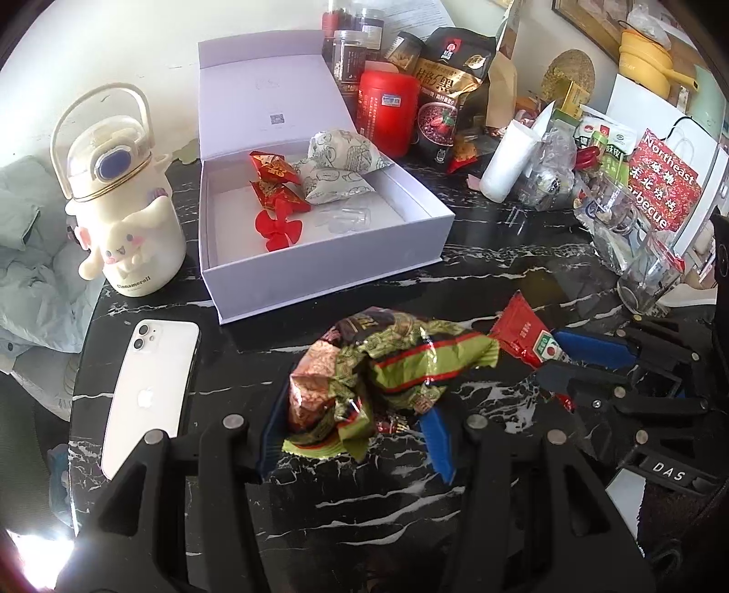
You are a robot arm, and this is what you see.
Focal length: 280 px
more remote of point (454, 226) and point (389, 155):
Point (389, 155).
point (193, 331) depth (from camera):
199 millimetres.
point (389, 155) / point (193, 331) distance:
413 millimetres.
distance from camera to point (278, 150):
334 millimetres.
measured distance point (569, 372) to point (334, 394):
116 millimetres.
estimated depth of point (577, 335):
124 millimetres.
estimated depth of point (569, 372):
105 millimetres.
